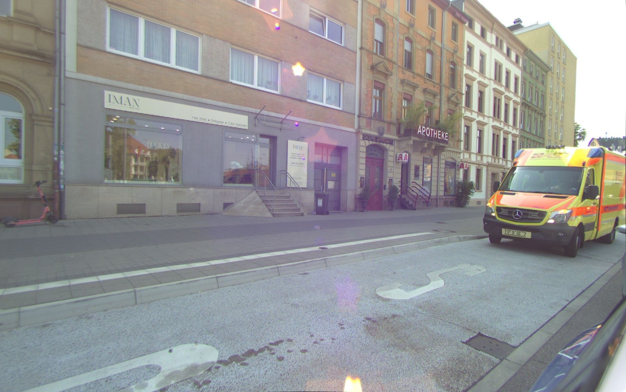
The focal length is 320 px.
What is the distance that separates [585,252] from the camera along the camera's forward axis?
315 inches

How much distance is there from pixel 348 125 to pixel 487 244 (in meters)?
11.4

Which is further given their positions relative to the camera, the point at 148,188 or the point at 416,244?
the point at 148,188

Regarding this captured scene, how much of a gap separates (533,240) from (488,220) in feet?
3.71

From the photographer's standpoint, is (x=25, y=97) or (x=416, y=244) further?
(x=25, y=97)

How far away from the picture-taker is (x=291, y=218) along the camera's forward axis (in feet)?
41.1

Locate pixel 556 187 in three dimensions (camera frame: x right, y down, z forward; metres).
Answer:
(6.19, -0.11, 8.09)

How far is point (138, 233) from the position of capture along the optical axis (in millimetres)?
8177

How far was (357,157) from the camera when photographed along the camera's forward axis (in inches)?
742

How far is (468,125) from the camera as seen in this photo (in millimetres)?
28759

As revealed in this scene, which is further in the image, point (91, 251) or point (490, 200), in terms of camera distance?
point (490, 200)

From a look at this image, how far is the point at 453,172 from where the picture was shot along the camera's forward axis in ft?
87.3

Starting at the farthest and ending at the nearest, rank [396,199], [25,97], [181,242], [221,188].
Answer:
[396,199], [221,188], [25,97], [181,242]

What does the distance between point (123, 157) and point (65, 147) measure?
11125mm

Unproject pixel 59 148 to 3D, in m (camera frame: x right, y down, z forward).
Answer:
(-7.80, -1.33, 10.13)

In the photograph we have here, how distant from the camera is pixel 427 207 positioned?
21.2 metres

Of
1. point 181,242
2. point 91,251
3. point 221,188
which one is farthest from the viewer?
point 221,188

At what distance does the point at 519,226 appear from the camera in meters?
7.79

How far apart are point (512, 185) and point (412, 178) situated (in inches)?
534

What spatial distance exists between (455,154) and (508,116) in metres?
12.9

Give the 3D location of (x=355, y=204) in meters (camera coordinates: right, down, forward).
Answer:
(2.71, 0.72, 18.81)

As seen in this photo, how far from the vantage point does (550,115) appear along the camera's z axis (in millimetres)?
42397

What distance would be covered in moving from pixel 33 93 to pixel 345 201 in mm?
14085
